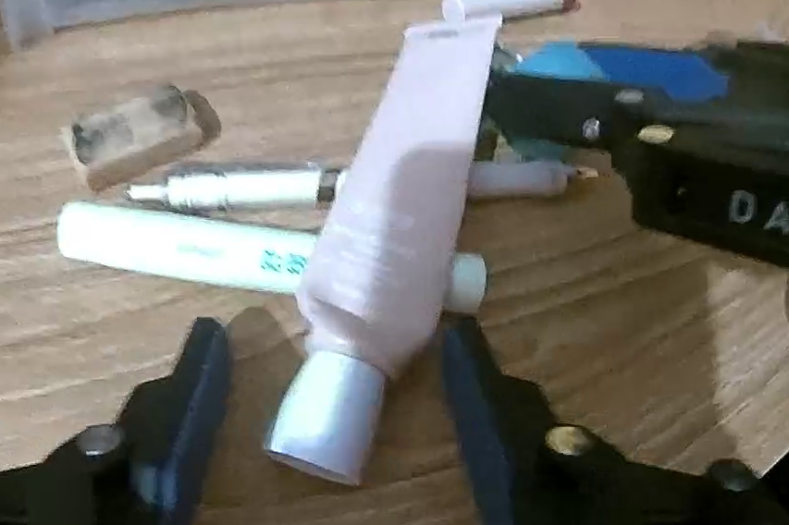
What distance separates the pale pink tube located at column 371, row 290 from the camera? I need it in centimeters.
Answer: Its depth is about 12.3 centimeters.
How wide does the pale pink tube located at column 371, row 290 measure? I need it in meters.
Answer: Looks like 0.031 meters.
